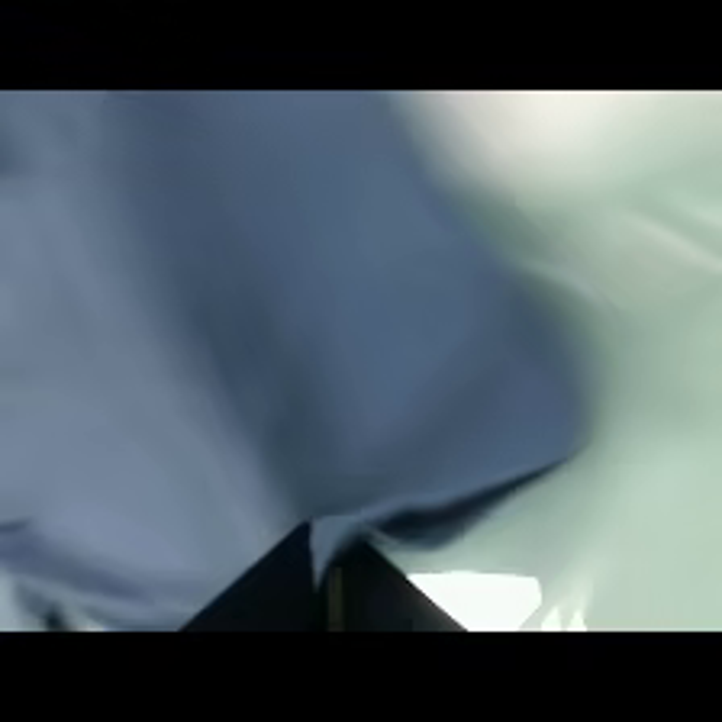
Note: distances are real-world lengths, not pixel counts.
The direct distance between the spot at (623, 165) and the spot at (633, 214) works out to 10 mm.
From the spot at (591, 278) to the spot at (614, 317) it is 10 mm.
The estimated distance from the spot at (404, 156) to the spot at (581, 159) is 43 mm.
